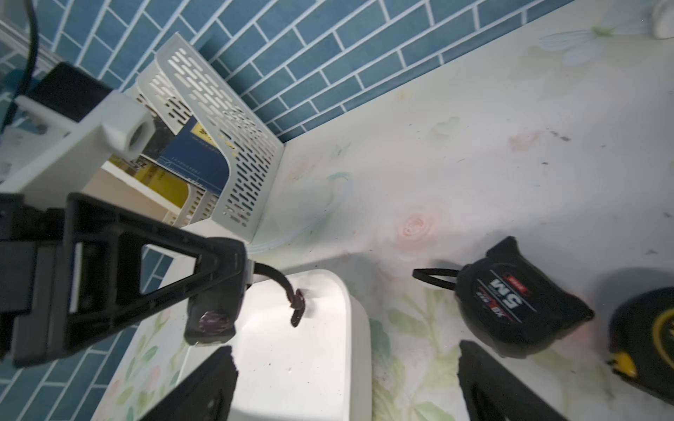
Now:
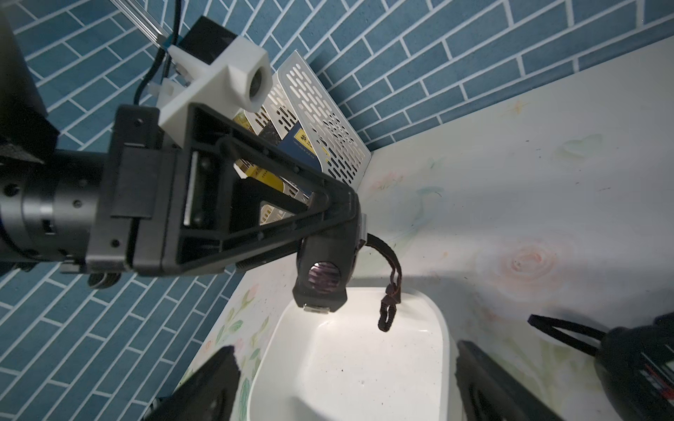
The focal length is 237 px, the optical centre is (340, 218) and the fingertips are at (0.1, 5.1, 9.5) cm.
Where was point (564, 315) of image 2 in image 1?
[438, 265]
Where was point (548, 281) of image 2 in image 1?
[428, 240]
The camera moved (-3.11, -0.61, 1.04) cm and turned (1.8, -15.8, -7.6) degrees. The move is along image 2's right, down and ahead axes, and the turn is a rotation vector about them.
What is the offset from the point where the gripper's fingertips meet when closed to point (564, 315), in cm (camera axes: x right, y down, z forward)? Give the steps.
Same point in image 1: (438, 265)
Lens distortion: small
With the camera's turn undone = (438, 265) rotated by (-1.8, 15.8, 7.6) degrees = (518, 301)
Disparity in x = 518 − 564 = -46 px
Pixels from centre = 518 − 340 = 178 px
Depth = (focal length × move right − pixels from centre × move ahead) ÷ disparity = (237 × (-3.11) − 178 × 1.04) ÷ (-46) = (-737.07 − 185.12) ÷ (-46) = -922.19 ÷ (-46) = 20.0 cm
Right of the camera ≈ 18.9 cm
Down from the camera ≈ 7.7 cm
From the fingertips = (right, down, depth) − fingertips = (18.9, 7.7, 20.0) − (0.1, 5.1, 9.5) = (18.8, 2.6, 10.5) cm
Between the fingers? no
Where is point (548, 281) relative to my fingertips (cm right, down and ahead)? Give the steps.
Same point in image 1: (428, 240)
Lens distortion: small
With the camera's turn undone = (428, 240) rotated by (-1.8, 15.8, 7.6) degrees = (509, 270)
Disparity in x = 509 − 548 = -39 px
Pixels from centre = 509 − 340 = 169 px
Depth = (focal length × move right − pixels from centre × move ahead) ÷ disparity = (237 × (-3.11) − 169 × 1.04) ÷ (-39) = (-737.07 − 175.76) ÷ (-39) = -912.83 ÷ (-39) = 23.4 cm
Right of the camera ≈ 20.6 cm
Down from the camera ≈ 5.8 cm
From the fingertips = (right, down, depth) − fingertips = (20.6, 5.8, 23.4) − (0.1, 5.1, 9.5) = (20.5, 0.7, 13.9) cm
Between the fingers? no
